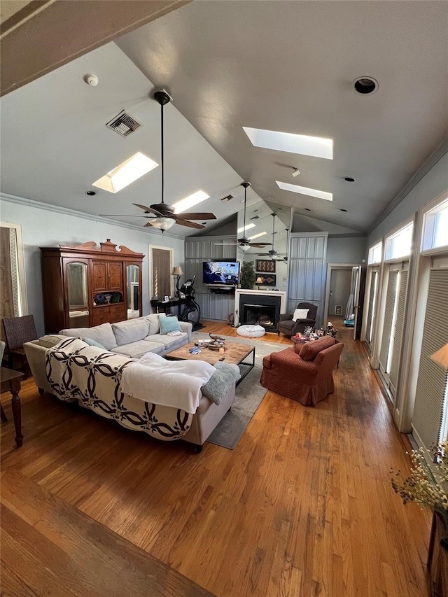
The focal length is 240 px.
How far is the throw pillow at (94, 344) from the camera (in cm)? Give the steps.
Opposite edges: (83, 337), (103, 349)
Actual size ≈ 32.3 cm
Size in pixels = √((103 − 83)² + (349 − 337)²) = 23 px
Depth = focal length × actual size ÷ size in pixels = 240 × 32.3 ÷ 23 = 337.0 cm
